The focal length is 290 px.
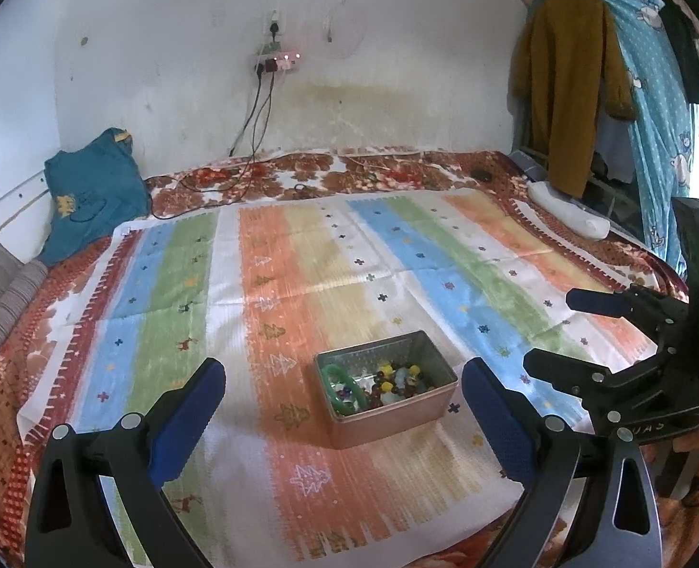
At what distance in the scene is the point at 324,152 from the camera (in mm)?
1055

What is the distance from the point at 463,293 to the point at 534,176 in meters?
0.98

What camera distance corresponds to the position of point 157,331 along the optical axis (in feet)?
1.30

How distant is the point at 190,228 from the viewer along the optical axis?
673mm

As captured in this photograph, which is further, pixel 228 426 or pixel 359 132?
pixel 359 132

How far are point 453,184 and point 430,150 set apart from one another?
27.4cm

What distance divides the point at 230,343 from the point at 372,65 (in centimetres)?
109.5

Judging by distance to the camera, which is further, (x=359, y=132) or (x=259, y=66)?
(x=359, y=132)

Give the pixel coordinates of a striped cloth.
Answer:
(290, 261)

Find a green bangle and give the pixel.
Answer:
(345, 388)

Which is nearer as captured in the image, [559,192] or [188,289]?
[188,289]

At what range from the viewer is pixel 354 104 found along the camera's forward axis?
99.8 centimetres

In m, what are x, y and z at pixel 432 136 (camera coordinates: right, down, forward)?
(0.373, -0.653, 1.153)

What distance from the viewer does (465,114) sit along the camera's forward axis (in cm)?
111.0

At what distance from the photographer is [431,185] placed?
100.4 cm

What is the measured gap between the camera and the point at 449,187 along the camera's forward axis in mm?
1012

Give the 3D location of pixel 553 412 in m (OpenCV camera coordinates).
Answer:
(0.282, 0.179, 0.306)

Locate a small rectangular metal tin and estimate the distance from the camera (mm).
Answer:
(395, 414), 276 mm

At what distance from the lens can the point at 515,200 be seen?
946 mm

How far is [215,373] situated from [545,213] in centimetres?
118.1
